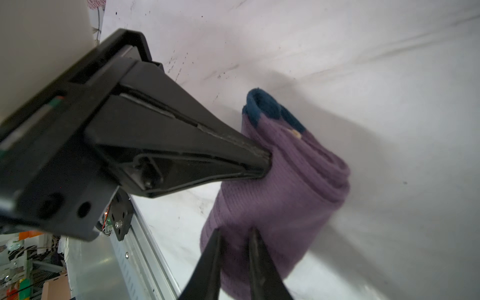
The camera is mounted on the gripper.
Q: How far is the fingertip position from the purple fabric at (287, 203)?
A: roughly 1.5 inches
